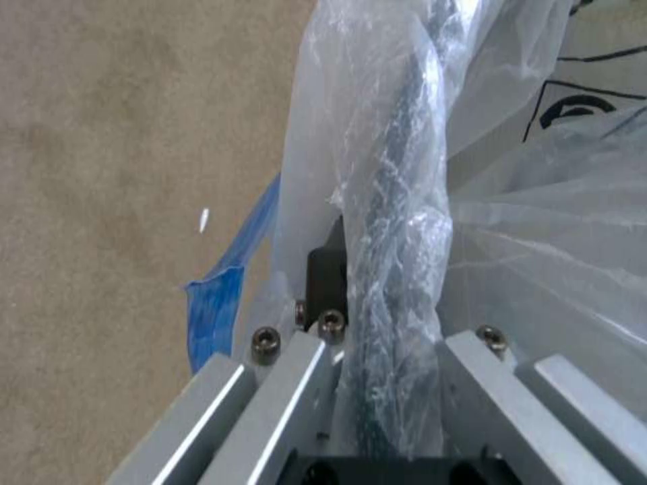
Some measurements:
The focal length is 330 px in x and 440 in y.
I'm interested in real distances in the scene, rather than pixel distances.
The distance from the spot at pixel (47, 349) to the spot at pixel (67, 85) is 28.5 centimetres.
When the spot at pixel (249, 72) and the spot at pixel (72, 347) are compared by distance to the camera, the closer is the spot at pixel (72, 347).
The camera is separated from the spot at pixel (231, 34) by 54.6 centimetres.
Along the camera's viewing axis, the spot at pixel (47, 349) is 40.9 centimetres out.
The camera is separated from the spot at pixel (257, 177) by 50.5 centimetres.
